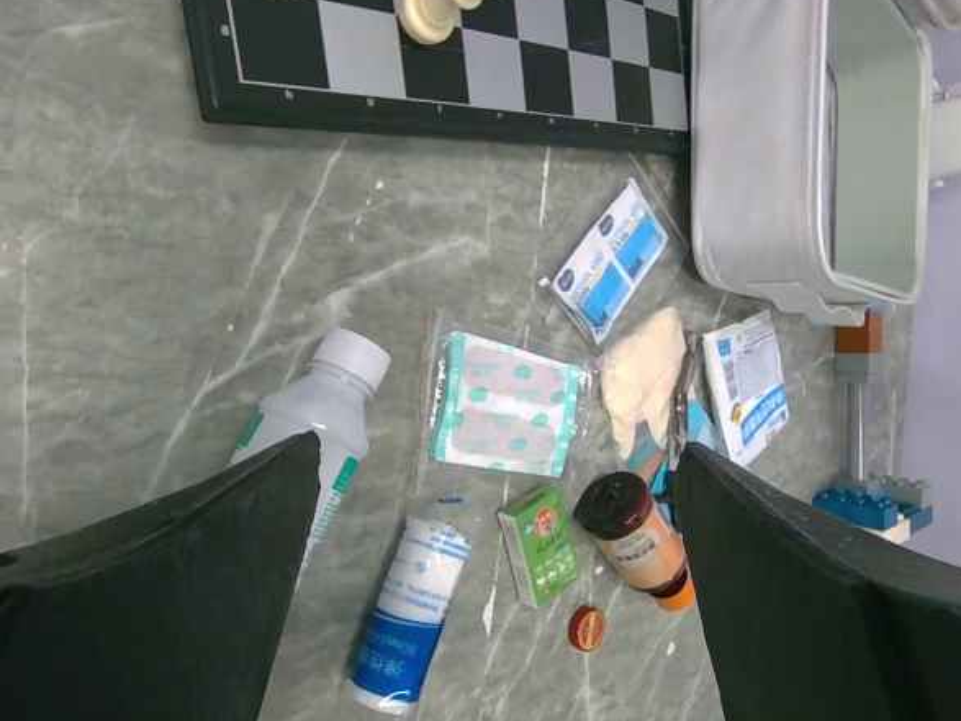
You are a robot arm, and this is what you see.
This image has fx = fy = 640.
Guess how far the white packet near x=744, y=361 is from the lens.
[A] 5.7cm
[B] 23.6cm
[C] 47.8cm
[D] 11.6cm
C
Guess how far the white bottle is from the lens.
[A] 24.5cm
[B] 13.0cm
A
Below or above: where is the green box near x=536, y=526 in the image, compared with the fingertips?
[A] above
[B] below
B
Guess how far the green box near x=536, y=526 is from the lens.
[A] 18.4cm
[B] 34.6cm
B
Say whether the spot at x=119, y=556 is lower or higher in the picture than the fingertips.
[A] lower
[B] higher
A
